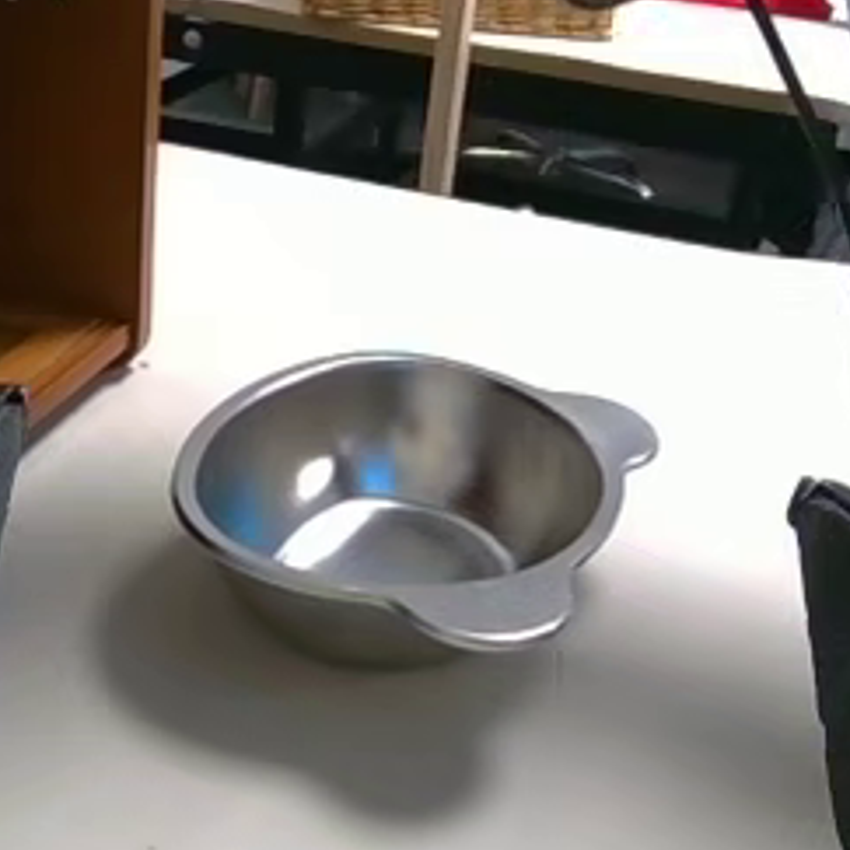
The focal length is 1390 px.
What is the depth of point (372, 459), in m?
0.440
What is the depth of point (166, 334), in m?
0.545
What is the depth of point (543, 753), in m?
0.351
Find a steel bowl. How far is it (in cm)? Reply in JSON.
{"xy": [407, 508], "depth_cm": 43.7}
